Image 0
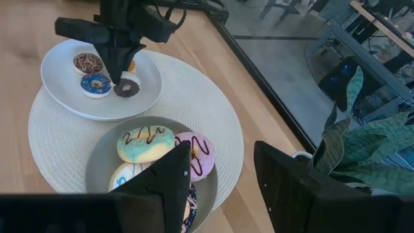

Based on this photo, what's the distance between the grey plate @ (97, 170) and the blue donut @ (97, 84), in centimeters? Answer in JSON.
{"answer_cm": 15.2}

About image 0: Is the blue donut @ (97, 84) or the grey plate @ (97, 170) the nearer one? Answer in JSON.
{"answer": "grey plate"}

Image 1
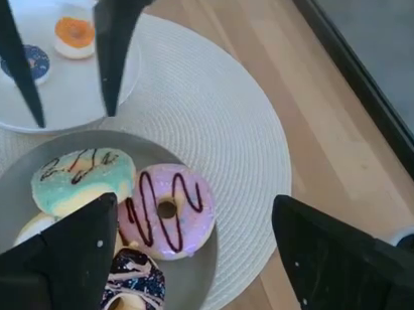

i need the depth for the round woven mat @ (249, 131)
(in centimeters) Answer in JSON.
{"answer_cm": 37.2}

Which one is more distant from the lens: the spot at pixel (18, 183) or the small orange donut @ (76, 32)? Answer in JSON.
{"answer": "small orange donut @ (76, 32)"}

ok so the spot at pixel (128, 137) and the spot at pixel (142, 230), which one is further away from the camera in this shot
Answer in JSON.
{"answer": "spot at pixel (128, 137)"}

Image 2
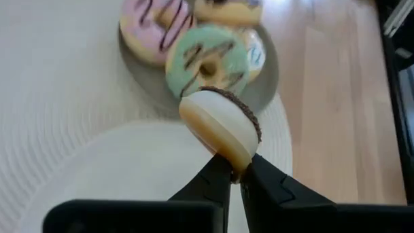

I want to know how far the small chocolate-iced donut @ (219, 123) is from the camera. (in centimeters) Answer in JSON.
{"answer_cm": 9.3}

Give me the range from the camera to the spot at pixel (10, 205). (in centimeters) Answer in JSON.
{"answer_cm": 15.5}

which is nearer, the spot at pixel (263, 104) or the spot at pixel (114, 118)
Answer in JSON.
{"answer": "spot at pixel (114, 118)"}

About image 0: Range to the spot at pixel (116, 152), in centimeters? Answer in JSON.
{"answer_cm": 31.0}

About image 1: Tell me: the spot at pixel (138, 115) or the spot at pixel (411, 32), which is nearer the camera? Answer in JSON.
{"answer": "spot at pixel (138, 115)"}

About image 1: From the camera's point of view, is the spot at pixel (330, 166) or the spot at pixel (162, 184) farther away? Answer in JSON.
{"answer": "spot at pixel (330, 166)"}

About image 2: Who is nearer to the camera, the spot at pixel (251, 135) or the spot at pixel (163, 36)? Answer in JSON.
{"answer": "spot at pixel (251, 135)"}

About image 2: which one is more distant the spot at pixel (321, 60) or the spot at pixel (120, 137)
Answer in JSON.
{"answer": "spot at pixel (321, 60)"}

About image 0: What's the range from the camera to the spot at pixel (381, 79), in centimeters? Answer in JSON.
{"answer_cm": 221.2}

